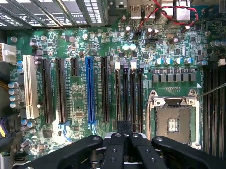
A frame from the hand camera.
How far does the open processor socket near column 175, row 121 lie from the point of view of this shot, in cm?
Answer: Close to 20.0 centimetres.
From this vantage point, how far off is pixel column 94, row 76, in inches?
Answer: I'd estimate 7.8 inches.
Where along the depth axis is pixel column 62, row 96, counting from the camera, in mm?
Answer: Around 194 millimetres.
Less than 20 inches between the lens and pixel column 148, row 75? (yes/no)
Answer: yes
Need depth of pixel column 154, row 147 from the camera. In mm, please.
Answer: Estimated at 100 millimetres.
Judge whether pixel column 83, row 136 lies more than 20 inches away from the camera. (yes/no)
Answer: no
